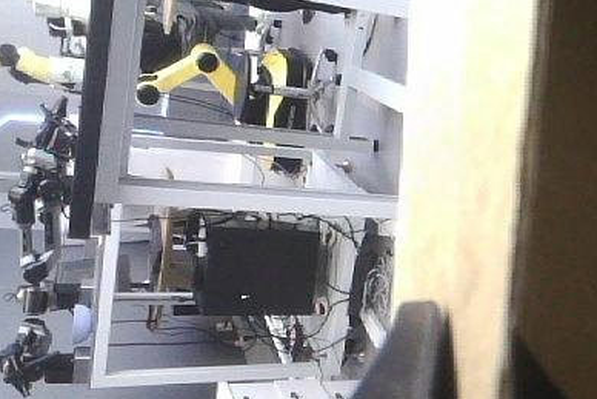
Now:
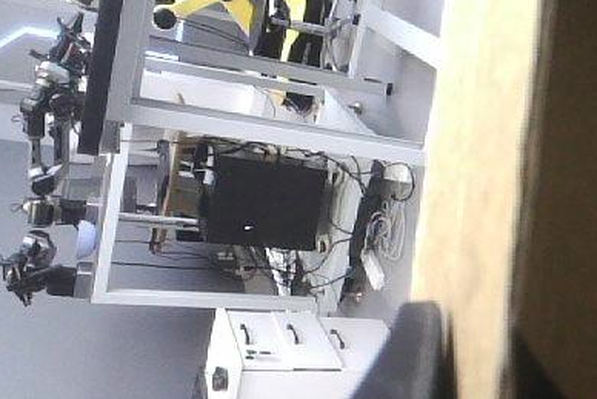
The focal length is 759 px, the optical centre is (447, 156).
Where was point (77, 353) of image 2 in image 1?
out of view
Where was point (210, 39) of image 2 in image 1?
[194, 111]
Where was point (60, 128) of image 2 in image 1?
[50, 214]
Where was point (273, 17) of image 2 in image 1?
[256, 84]
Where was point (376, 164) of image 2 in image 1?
[368, 221]
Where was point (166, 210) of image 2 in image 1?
[162, 286]
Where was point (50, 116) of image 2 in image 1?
[38, 202]
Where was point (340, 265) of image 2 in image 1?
[340, 327]
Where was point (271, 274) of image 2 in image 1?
[272, 342]
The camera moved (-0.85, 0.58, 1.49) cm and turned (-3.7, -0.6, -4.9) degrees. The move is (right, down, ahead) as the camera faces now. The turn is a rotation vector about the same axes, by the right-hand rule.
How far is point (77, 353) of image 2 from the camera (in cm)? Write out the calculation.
Match in image 1: out of view, so can't triangulate
Depth by eye: about 328.4 cm
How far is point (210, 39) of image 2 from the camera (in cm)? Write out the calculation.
Match in image 1: (194, 111)
Lens distortion: small
Corrected for the turn = (194, 111) rotated by (3.7, 0.6, 4.9) degrees = (208, 41)
Shift in x = 208 - 210 = -2 px, too small to triangulate
Depth by eye: about 363.3 cm
